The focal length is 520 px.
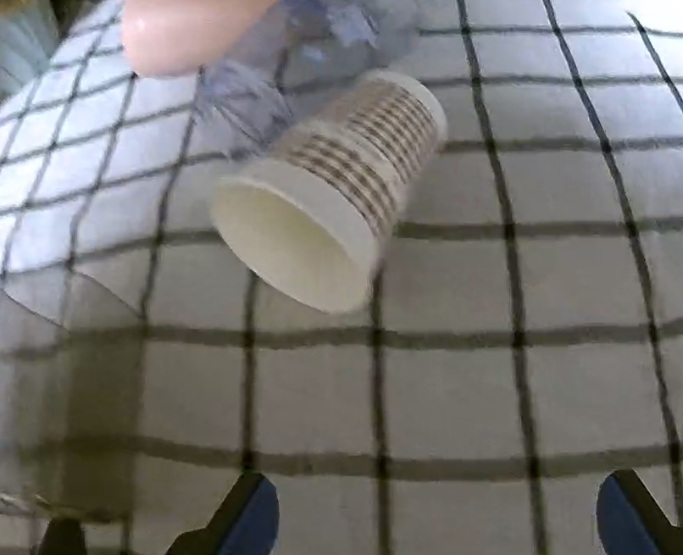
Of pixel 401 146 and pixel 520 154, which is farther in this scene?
pixel 520 154

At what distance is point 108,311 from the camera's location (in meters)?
0.251

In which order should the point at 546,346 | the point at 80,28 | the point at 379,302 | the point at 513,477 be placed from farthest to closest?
the point at 80,28 > the point at 379,302 > the point at 546,346 > the point at 513,477

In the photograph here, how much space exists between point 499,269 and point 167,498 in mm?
175

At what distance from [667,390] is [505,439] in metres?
0.072

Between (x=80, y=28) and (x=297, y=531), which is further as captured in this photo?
(x=80, y=28)

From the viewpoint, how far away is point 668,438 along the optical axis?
0.168 m

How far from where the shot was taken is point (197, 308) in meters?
0.240

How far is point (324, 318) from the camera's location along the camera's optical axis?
224 mm

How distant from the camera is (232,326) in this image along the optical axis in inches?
9.09

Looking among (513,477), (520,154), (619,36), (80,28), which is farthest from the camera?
(80,28)

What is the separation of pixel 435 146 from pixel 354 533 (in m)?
0.165

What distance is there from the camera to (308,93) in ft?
0.761

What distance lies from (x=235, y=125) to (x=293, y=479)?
17.0 centimetres

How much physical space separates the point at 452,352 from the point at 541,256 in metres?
0.060

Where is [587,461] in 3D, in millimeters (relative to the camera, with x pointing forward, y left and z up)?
(173, -92, -69)

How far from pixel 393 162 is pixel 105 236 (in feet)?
0.569

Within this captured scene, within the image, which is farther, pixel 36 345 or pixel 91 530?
pixel 36 345

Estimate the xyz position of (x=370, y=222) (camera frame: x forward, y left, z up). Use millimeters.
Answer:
(184, -10, 19)

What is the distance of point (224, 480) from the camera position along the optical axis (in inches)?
7.85

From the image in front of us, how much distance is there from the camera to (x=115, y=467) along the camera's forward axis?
212 mm

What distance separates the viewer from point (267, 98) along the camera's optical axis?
0.227 meters

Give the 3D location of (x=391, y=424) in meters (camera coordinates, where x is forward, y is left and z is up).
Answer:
(0.196, -0.019, -0.057)
